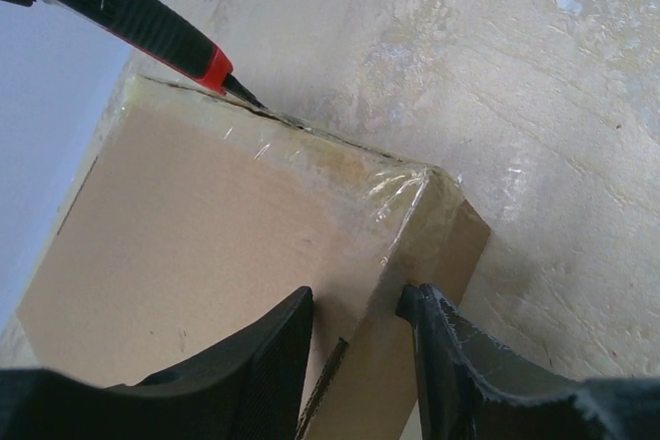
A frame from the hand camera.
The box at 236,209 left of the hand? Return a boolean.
true
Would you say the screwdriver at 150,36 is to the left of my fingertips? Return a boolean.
true
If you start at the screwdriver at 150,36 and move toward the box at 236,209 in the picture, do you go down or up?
down
